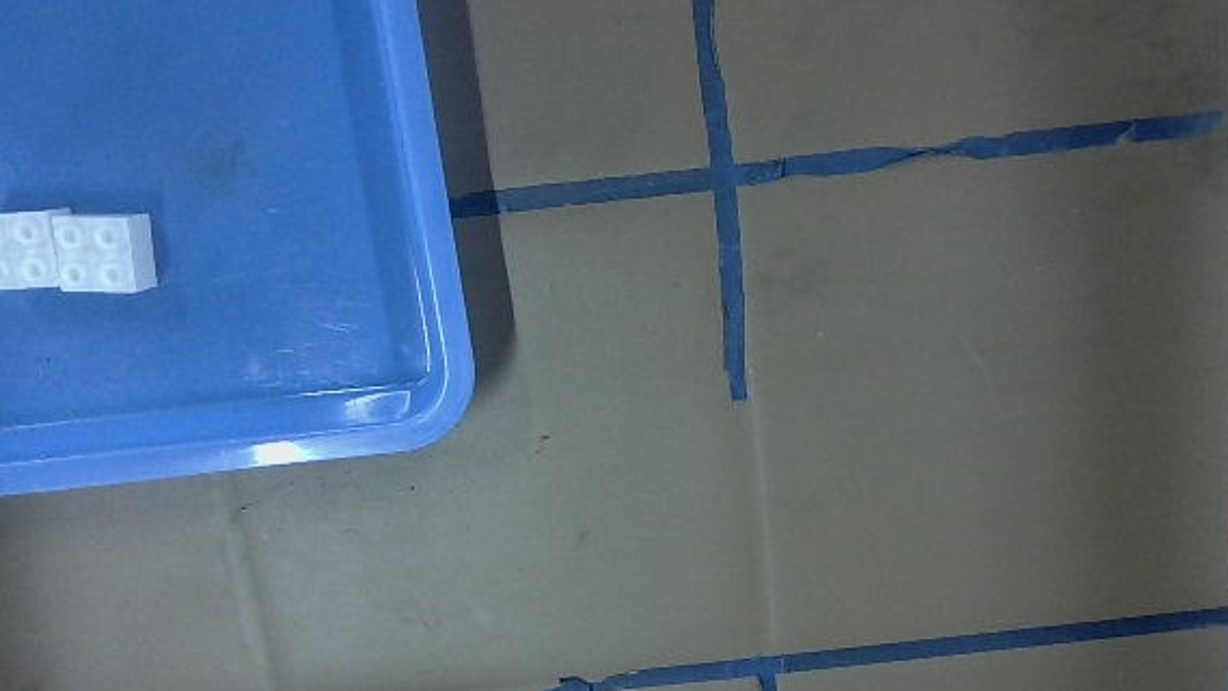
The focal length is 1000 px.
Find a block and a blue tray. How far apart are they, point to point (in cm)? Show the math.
Block: pixel (102, 251), depth ~ 42.1 cm
Blue tray: pixel (212, 70), depth ~ 42.3 cm
Offset in the image plane ~ 9.0 cm
Depth offset = 42.3 - 42.1 = 0.2 cm
Straight-line distance = sqrt(offset in the image plane**2 + depth offset**2) = sqrt(9.0**2 + 0.2**2) = 9.0 cm
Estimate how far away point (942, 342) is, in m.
0.462
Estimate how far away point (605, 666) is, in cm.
49.8
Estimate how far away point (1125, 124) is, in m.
0.440
